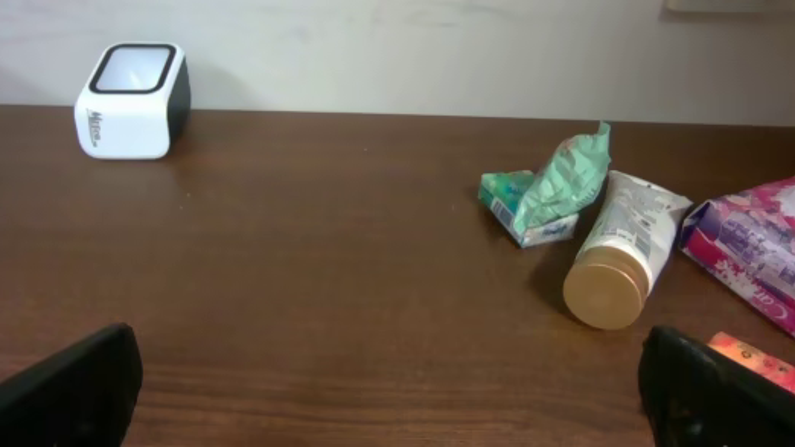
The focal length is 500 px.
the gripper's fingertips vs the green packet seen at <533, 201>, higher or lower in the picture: Lower
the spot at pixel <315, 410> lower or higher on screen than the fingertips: Lower
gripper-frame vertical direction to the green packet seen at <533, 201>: Down
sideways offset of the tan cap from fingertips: 5.5 inches to the right
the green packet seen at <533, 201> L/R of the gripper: Right
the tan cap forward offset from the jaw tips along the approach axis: 7.2 inches
